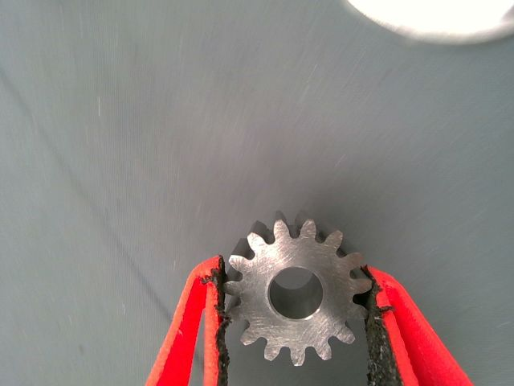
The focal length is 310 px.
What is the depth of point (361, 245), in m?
0.143
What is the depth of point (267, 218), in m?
0.142
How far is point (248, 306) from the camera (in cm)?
8.4
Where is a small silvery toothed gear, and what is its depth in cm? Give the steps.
Location: (297, 319)
Opposite edges: (227, 292), (362, 292)
Apparent size = 362 - 227 = 135 px
Real size ≈ 3.6 cm
Distance from the camera = focal length * real size / apparent size = 310 * 3.6 / 135 = 8.3 cm
